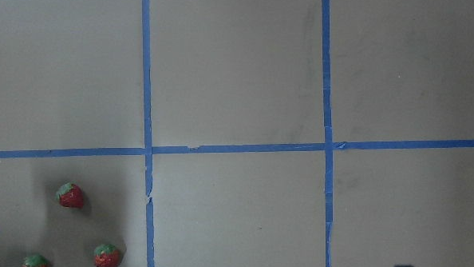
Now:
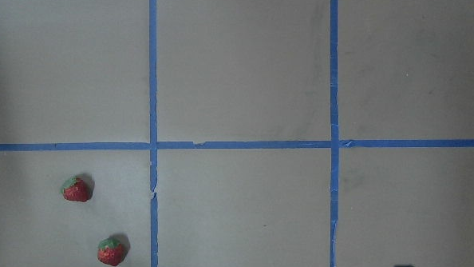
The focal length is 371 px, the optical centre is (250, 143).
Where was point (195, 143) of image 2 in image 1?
[189, 147]
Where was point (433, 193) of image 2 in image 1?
[427, 194]
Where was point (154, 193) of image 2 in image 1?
[149, 197]
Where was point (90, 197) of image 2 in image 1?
[85, 203]
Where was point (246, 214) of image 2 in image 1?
[241, 217]
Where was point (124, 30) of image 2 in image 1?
[117, 36]
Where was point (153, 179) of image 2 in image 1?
[148, 184]
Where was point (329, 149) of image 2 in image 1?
[322, 152]
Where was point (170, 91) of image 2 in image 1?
[164, 96]
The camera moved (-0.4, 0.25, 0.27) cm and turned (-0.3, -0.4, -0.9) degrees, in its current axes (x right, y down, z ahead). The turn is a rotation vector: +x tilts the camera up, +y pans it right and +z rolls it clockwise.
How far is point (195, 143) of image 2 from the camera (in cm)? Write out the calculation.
In image 1: (189, 147)
Lens distortion: small
Corrected for the turn = (189, 147) rotated by (0.3, 0.4, 0.9) degrees = (192, 144)
Shift in x = 192 − 195 = -3 px, too small to triangulate
Depth by eye ≈ 50.3 cm
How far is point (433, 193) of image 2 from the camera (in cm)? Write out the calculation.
In image 1: (427, 194)
Lens distortion: small
Corrected for the turn = (427, 194) rotated by (0.3, 0.4, 0.9) degrees = (429, 195)
Shift in x = 429 − 433 = -4 px, too small to triangulate
Depth by eye ≈ 48.3 cm
